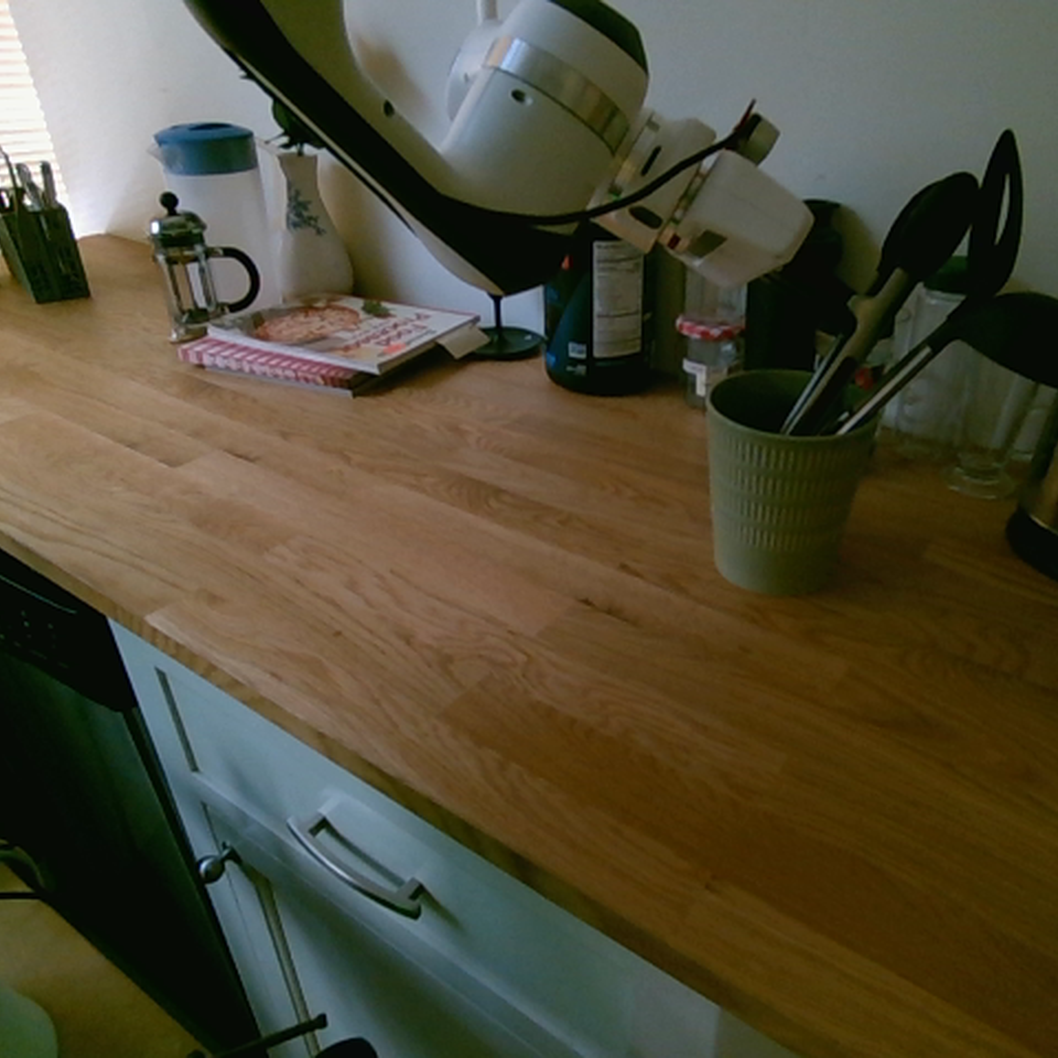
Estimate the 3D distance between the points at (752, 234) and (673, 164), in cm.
6.7
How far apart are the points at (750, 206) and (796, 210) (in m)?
0.029
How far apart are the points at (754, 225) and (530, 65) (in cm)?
16.3
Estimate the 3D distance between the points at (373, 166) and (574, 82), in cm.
12.7
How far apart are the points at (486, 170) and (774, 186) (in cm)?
17.9
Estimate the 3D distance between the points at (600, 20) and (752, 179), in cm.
12.7
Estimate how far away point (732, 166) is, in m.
0.538
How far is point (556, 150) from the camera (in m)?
0.498
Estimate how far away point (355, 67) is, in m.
0.420
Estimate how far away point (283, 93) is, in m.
0.424
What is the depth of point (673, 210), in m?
0.552
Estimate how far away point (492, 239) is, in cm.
50.1
